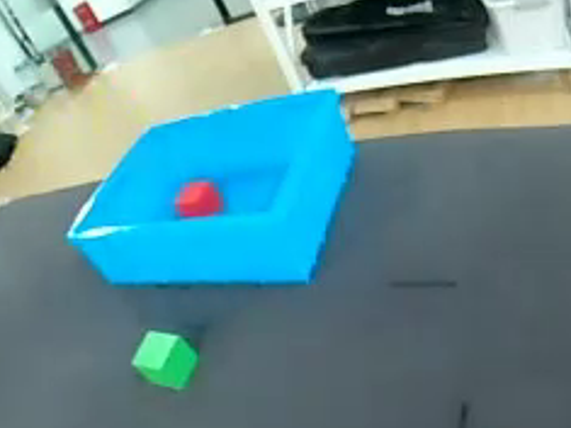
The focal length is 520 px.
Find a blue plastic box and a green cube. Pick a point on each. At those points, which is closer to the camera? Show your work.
Blue plastic box: pixel (273, 151), depth: about 49.1 cm
Green cube: pixel (166, 358), depth: about 35.4 cm
Compare the depths: 35.4 < 49.1
Answer: green cube
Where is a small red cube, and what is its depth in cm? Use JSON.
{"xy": [198, 198], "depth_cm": 46.4}
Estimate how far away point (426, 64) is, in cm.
172.4
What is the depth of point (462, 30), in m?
1.594
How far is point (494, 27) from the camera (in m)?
1.626
